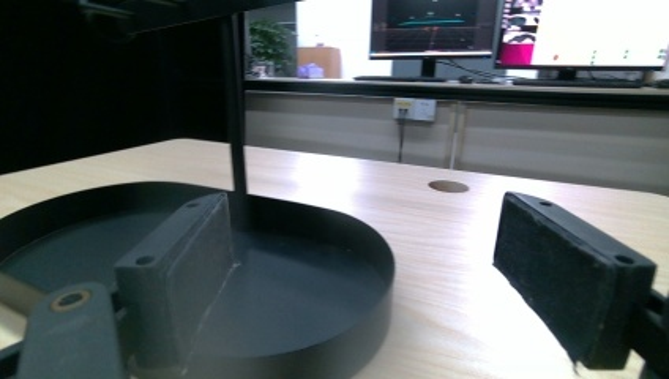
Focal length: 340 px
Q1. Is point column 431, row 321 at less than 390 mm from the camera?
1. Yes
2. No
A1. 1.

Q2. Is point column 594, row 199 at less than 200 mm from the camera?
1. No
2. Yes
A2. 1.

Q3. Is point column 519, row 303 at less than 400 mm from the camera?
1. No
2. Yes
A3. 2.

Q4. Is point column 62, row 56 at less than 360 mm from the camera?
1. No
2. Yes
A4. 1.

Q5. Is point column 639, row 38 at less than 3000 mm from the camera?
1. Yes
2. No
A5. 1.

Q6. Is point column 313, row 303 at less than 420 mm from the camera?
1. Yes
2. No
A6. 1.

